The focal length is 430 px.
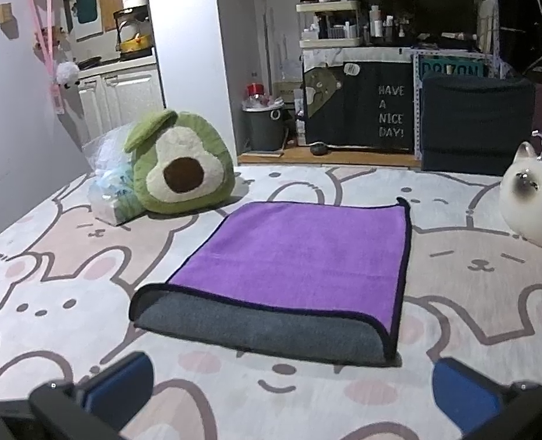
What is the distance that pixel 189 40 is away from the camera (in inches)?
90.10

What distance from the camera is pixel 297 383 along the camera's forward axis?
38.4cm

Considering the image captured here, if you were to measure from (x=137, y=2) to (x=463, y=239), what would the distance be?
248.4 cm

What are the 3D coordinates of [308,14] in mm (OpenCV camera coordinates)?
(199, -1162, 2246)

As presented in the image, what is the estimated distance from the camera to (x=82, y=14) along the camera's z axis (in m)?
2.920

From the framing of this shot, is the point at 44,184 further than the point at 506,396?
Yes

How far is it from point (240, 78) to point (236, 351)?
7.448ft

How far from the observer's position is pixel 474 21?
2127mm

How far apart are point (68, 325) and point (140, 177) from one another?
31.0 centimetres

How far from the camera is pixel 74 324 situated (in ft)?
1.629

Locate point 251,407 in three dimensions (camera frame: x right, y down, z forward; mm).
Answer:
(-19, 167, 363)

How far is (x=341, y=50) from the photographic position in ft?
7.153

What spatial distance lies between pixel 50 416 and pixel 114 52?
3.236 metres

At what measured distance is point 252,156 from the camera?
8.329 ft

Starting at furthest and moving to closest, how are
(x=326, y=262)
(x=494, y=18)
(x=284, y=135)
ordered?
(x=284, y=135)
(x=494, y=18)
(x=326, y=262)

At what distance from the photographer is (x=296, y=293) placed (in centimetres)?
50.3

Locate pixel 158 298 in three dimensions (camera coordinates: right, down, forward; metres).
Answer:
(-0.127, 0.086, 0.472)

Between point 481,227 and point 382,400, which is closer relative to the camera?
point 382,400

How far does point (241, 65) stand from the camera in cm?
248.3

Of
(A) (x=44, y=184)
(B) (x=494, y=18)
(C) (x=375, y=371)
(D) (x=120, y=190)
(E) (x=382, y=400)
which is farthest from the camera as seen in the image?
(B) (x=494, y=18)

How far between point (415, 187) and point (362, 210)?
14.1 cm

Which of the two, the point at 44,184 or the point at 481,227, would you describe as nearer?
the point at 481,227

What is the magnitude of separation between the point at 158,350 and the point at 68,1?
3.455 metres
